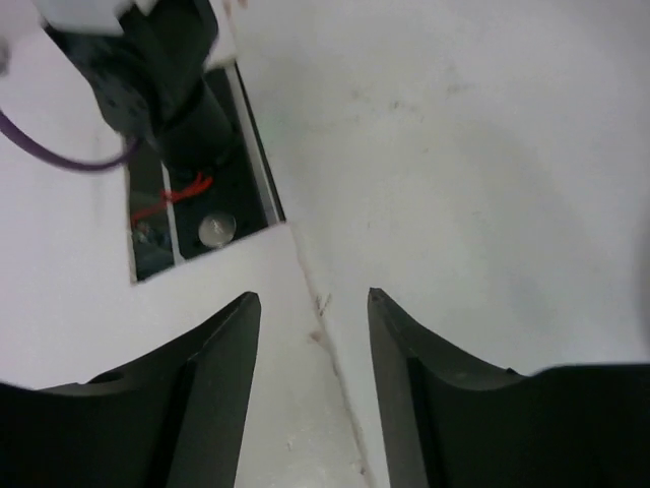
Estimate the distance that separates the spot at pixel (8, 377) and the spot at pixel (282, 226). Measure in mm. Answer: 232 mm
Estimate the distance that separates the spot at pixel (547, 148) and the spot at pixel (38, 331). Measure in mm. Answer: 402 mm
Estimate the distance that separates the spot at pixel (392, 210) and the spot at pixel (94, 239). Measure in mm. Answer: 246 mm
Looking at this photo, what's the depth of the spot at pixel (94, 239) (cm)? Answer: 33.2 cm
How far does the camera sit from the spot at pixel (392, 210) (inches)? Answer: 11.2 in
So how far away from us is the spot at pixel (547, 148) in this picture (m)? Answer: 0.279 m
